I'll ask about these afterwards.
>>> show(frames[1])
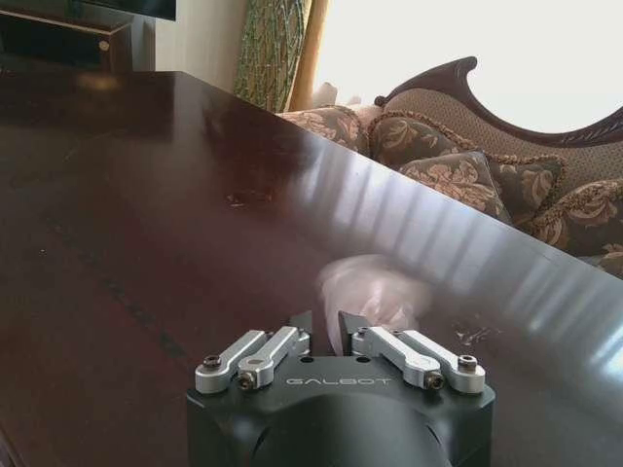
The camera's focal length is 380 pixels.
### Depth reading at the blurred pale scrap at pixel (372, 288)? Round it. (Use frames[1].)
29 centimeters

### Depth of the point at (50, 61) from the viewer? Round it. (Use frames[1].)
186 centimeters

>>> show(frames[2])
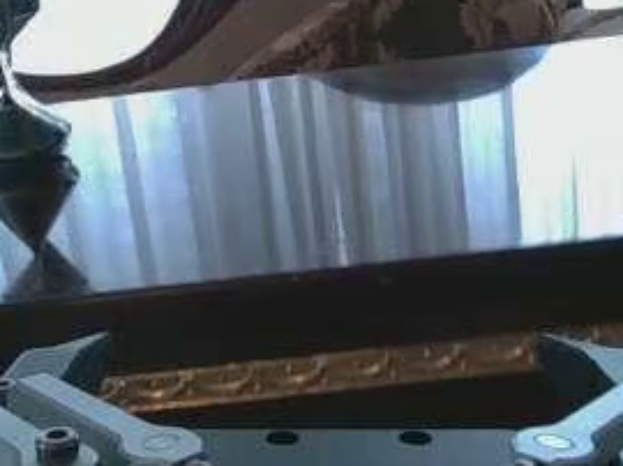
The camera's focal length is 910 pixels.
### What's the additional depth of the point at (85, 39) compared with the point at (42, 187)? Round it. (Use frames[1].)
156 centimeters

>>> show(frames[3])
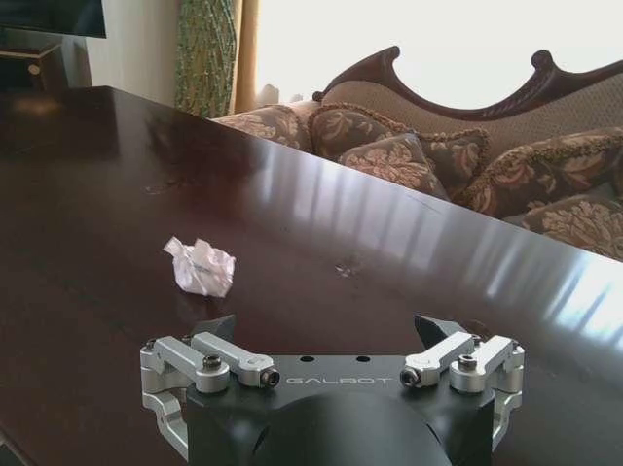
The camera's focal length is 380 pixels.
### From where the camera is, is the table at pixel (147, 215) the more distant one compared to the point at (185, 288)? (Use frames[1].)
yes

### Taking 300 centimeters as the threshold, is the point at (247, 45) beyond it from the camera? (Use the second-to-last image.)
no

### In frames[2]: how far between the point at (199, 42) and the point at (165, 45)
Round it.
8 centimeters

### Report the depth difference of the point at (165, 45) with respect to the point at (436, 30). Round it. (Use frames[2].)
30 centimeters

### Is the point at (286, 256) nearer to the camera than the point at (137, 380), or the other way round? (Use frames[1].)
the point at (137, 380)

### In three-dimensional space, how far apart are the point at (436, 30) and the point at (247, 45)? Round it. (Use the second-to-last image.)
43 centimeters

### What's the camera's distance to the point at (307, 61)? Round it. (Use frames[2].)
165 centimeters

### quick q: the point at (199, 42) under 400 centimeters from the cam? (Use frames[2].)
yes

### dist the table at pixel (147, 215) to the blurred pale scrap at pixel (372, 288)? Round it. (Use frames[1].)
18 centimeters

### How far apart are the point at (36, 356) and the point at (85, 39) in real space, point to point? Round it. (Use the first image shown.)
218 centimeters

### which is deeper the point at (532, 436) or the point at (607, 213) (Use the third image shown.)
the point at (607, 213)

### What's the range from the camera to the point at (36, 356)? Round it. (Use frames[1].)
18 centimeters

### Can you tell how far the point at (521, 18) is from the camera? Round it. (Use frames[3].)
144 centimeters

